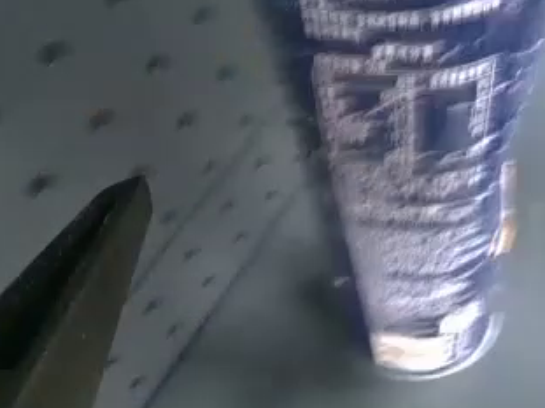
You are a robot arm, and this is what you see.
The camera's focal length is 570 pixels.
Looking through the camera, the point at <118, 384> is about 21.2 cm away.
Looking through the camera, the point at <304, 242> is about 27.1 cm away.
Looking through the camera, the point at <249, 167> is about 23.6 cm away.
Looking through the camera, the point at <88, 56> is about 15.5 cm away.
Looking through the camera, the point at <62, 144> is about 15.8 cm away.
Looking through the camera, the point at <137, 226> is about 12.5 cm away.
